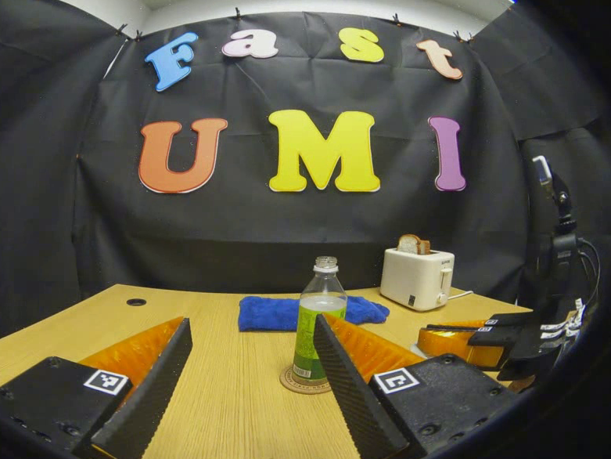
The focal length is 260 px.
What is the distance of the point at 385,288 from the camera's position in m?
0.68

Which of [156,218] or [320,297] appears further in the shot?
[156,218]

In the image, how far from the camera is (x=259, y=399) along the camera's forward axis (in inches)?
9.48

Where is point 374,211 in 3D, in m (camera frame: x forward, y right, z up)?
(0.718, 0.207, 0.056)

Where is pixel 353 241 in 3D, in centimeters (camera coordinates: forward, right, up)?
(71.1, 14.0, -4.1)

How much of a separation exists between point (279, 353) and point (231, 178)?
509mm

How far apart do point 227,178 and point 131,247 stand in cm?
37.1

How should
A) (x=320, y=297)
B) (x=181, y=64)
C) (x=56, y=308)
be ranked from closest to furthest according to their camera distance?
(x=320, y=297) → (x=56, y=308) → (x=181, y=64)

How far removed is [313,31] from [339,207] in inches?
30.98

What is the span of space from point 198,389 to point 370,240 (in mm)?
613

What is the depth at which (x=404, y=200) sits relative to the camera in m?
0.73

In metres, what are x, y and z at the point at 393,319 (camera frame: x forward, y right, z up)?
(0.518, 0.214, -0.233)

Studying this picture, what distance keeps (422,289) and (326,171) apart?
442mm

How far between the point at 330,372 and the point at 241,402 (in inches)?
8.30

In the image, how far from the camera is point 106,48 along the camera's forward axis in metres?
0.48

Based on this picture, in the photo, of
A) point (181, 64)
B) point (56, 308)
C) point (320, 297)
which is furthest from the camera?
point (181, 64)

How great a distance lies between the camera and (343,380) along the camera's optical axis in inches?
3.73

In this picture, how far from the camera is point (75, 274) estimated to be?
507 mm

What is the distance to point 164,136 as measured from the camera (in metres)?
0.61

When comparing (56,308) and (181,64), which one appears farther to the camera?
(181,64)

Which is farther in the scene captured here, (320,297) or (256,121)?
(256,121)

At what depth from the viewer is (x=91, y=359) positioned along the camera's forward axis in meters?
0.07

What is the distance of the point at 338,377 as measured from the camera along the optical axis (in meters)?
0.10
